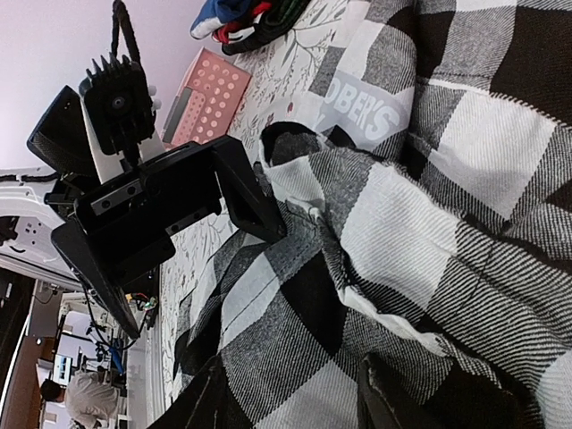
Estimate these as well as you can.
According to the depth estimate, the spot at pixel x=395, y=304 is 91 mm from the camera.
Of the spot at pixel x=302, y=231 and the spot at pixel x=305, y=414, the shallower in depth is the spot at pixel x=305, y=414.
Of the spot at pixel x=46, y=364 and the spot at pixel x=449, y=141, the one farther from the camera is the spot at pixel x=46, y=364.
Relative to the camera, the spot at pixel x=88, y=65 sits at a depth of 522 mm.
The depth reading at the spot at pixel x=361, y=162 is 107 mm.
